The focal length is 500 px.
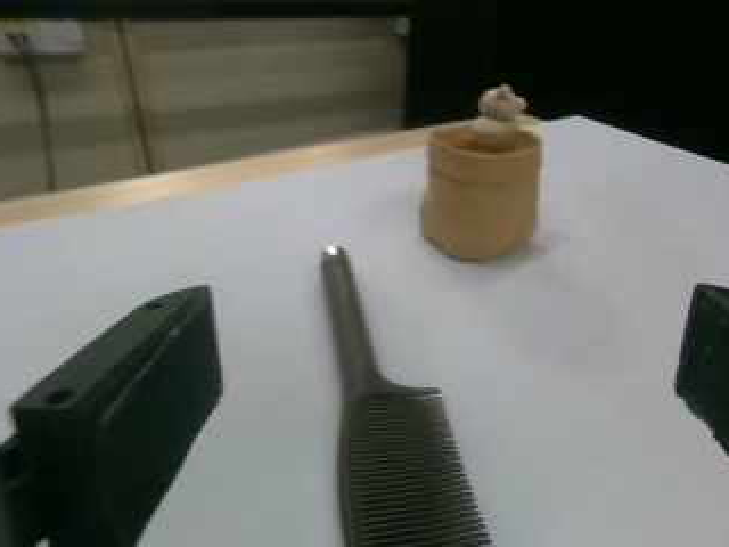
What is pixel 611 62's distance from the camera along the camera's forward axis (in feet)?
3.71

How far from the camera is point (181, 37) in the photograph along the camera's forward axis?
4.390ft

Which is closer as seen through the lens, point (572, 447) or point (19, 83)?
point (572, 447)

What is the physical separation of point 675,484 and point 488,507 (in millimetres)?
83

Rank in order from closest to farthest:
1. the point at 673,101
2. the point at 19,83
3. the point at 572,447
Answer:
the point at 572,447
the point at 673,101
the point at 19,83

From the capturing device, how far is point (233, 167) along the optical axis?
1.695 ft

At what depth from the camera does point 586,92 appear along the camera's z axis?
1.23 m

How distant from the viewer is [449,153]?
0.30 meters

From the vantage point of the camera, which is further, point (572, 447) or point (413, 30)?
point (413, 30)

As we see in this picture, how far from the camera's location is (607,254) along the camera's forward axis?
1.162ft

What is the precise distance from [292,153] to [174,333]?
0.50 m

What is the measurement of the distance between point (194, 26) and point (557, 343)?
1.40 metres

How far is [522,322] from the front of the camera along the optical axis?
0.28 meters

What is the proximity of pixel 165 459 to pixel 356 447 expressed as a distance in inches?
5.35

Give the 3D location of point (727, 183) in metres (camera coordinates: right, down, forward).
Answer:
(0.371, -0.092, 0.478)

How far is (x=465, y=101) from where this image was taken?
151.8 centimetres

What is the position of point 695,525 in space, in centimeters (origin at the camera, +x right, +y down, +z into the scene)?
(13.0, 9.9, 18.4)
